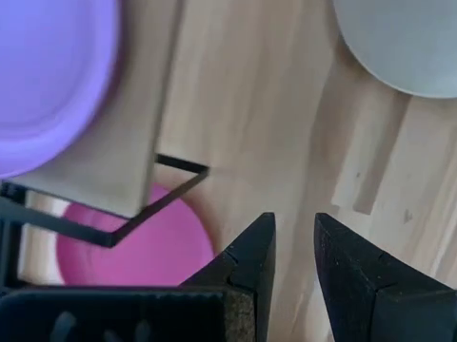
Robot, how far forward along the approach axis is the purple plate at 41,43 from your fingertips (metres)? It's 0.113 metres.
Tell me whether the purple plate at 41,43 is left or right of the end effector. Left, no doubt.
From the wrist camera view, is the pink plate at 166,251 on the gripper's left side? Yes
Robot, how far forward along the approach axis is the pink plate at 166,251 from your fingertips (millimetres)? Roughly 218 millimetres.
